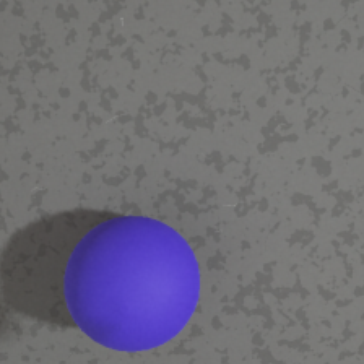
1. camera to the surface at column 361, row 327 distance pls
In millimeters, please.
257 millimeters.
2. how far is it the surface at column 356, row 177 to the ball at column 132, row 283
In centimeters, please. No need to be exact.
12 centimeters.
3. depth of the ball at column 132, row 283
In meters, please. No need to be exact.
0.20 meters.
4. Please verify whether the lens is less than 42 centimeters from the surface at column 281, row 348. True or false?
True.
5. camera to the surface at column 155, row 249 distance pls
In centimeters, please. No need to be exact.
21 centimeters.
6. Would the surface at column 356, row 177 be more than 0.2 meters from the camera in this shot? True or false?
True.
